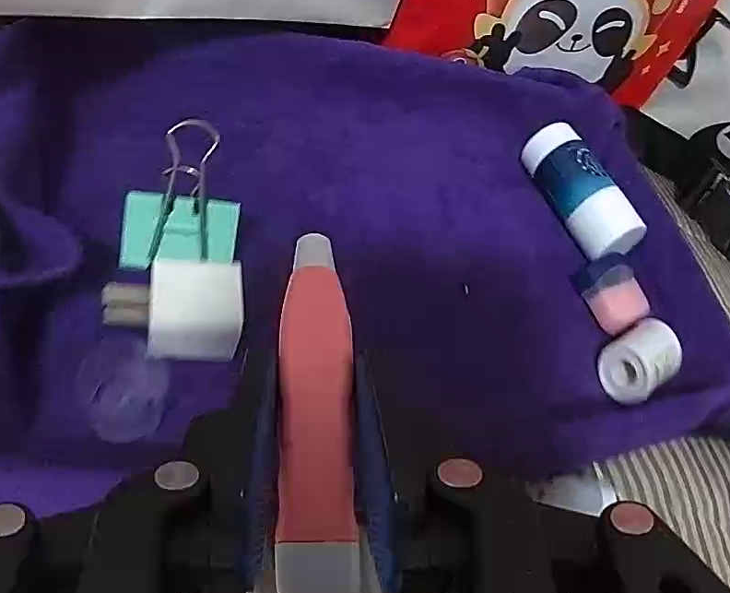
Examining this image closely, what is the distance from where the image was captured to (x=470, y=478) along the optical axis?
8.1cm

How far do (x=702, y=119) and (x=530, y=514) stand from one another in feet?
1.343

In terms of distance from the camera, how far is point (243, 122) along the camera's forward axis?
250mm

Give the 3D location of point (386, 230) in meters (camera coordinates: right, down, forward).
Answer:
(0.010, -0.029, 0.247)

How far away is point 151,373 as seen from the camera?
17.4cm

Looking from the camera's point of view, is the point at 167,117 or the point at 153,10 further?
the point at 167,117

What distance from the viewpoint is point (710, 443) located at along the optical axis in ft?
0.827

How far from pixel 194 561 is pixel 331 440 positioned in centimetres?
4.7

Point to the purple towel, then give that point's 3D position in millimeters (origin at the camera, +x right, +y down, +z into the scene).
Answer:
(397, 97), at (18, -104, 283)

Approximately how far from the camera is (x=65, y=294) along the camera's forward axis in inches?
6.85

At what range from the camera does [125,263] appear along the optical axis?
0.617 ft

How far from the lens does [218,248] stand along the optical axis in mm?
198

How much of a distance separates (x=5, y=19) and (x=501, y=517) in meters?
0.258

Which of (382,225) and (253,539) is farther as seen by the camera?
(382,225)

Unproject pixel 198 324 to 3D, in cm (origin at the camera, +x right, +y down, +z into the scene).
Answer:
(-4.9, 0.9, 16.4)

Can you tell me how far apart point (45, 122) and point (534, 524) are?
21.1cm

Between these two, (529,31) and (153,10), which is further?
(529,31)

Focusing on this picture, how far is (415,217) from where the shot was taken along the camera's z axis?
258 millimetres
